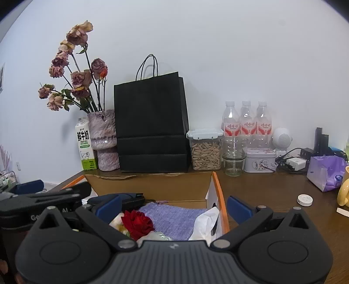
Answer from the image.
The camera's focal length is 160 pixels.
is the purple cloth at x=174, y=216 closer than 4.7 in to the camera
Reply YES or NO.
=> NO
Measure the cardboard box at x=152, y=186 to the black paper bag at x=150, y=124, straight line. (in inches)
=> 9.7 in or so.
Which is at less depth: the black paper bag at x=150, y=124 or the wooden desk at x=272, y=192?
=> The closer one is the wooden desk.
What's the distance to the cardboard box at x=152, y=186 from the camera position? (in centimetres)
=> I'd say 36.7 cm.
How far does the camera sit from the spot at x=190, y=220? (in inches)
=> Around 10.9 in.
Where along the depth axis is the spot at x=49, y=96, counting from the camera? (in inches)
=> Estimated at 18.2 in.
